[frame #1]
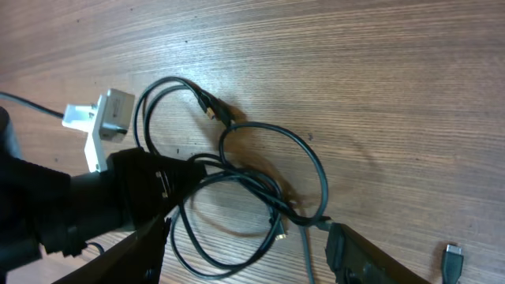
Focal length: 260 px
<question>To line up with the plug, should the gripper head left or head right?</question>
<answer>right</answer>
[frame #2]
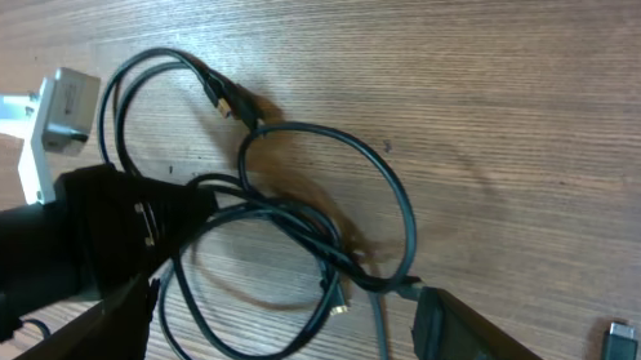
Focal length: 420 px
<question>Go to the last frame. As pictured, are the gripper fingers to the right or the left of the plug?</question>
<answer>left</answer>
